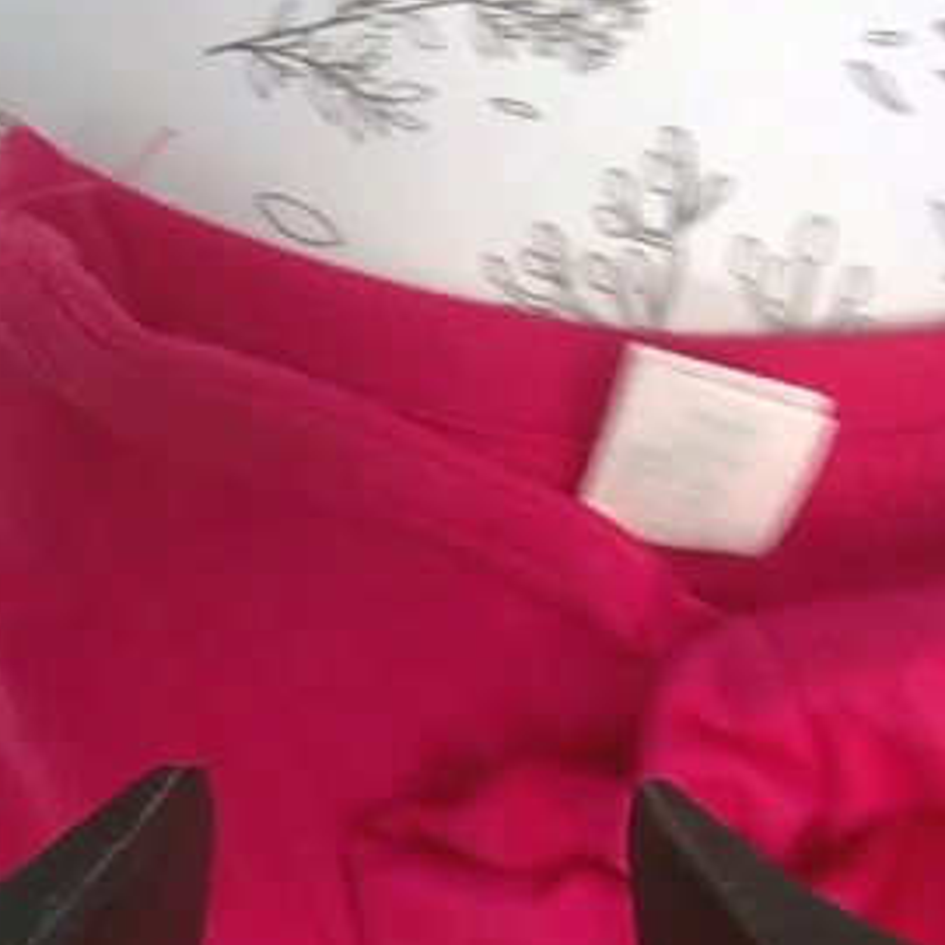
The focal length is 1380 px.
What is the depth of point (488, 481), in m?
0.175
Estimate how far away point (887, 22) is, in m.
0.178
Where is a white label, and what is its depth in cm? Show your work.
Location: (708, 453)
Edge pixels: (602, 425), (806, 491)
Size in the image = √((806 − 602)² + (491 − 425)²) = 214 px
Physical size ≈ 2.8 cm
Depth = focal length × physical size / size in the image = 1380 × 2.8 / 214 = 18.1 cm
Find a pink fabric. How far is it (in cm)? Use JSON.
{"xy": [281, 544], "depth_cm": 17.6}
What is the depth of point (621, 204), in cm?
18.1
